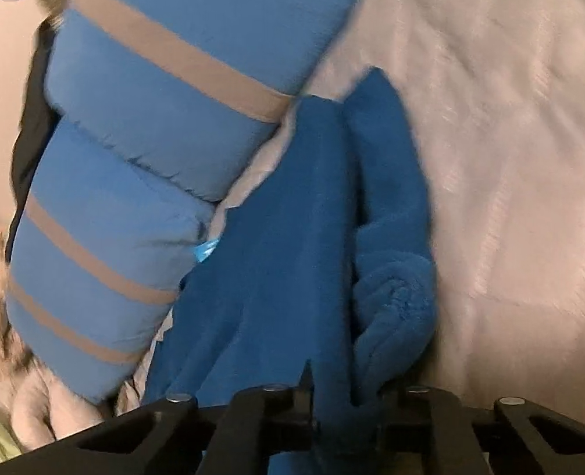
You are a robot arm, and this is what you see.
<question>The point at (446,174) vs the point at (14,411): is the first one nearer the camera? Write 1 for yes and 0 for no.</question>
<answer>1</answer>
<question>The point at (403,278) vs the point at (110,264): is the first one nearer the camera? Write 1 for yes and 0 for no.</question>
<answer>1</answer>
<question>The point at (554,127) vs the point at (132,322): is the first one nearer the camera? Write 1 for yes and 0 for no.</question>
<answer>1</answer>
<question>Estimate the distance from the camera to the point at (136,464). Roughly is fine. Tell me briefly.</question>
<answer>Around 0.06 metres.</answer>
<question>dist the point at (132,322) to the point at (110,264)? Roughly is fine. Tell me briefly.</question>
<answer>The distance is about 0.13 metres.</answer>
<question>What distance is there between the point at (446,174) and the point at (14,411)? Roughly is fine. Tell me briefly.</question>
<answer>0.96 metres or so.</answer>
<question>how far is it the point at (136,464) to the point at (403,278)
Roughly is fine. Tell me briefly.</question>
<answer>The distance is about 0.13 metres.</answer>
